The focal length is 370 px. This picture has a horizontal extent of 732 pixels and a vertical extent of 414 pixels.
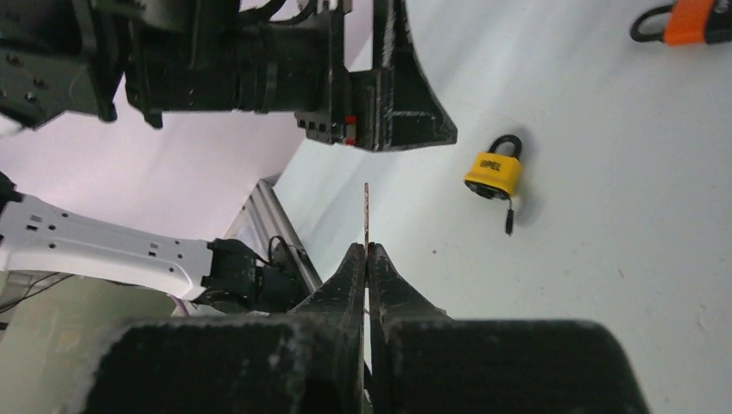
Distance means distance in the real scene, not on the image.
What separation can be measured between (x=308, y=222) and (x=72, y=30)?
1.442 ft

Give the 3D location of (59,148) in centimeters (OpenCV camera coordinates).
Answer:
(-50.3, -9.7, 59.8)

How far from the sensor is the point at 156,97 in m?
0.206

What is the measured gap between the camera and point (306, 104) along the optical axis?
251 millimetres

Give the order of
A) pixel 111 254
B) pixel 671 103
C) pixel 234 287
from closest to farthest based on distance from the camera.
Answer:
pixel 671 103
pixel 111 254
pixel 234 287

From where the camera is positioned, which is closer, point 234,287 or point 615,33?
point 615,33

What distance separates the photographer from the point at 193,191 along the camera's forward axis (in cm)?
73.8

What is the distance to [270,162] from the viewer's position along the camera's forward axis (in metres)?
0.780

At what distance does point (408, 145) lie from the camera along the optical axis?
0.256 meters

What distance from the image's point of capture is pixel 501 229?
1.177 feet

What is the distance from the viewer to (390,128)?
0.234 m

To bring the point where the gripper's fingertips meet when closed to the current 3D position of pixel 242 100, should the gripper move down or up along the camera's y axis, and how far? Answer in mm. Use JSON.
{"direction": "up", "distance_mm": 84}

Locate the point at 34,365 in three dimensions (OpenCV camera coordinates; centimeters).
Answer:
(-160.3, 75.1, 176.3)

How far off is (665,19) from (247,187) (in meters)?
0.707

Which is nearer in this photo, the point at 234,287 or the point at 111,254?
the point at 111,254

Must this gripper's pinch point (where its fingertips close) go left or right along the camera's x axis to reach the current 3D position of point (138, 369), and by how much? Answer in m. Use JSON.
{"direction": "left", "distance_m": 0.020}

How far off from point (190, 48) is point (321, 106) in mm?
85

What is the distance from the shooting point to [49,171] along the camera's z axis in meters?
0.608

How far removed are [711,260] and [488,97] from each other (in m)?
0.259

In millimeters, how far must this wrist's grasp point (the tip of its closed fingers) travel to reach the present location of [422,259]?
275

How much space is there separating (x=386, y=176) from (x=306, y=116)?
23.6 cm

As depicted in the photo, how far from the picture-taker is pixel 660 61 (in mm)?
306

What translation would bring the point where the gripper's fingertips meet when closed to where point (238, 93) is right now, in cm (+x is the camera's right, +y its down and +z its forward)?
(-7.8, -8.7, 7.5)

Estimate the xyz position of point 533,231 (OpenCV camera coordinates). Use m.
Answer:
(0.149, 0.021, 0.335)

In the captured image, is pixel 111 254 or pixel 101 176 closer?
pixel 111 254

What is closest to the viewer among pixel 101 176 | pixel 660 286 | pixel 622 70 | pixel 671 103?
pixel 660 286

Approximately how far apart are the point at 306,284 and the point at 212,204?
0.352m
